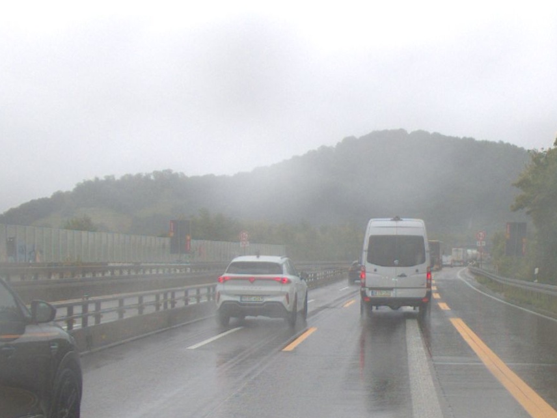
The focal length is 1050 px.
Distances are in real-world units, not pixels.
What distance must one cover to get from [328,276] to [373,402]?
36914 mm

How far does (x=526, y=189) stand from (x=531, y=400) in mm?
52090

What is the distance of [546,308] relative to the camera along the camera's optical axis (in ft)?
118

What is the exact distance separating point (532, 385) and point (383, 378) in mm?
14816

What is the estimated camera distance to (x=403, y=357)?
27741 millimetres

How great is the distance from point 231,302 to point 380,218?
20.3 ft

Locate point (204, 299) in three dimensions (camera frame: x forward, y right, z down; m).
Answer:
(27.23, -1.86, 2.19)

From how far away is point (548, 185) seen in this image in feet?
192

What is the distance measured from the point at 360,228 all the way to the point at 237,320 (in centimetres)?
592

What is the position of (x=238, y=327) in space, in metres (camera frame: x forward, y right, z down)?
(23.72, -0.88, 2.53)

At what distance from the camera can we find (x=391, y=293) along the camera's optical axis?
27.9 meters

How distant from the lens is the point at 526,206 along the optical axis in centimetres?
6211

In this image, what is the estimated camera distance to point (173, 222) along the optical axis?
65533 millimetres

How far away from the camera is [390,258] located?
28.0m

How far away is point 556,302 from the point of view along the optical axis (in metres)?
36.5

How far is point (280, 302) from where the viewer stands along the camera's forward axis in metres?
23.4

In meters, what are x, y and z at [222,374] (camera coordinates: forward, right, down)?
(23.27, -1.22, 3.45)

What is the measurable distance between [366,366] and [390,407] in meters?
1.21
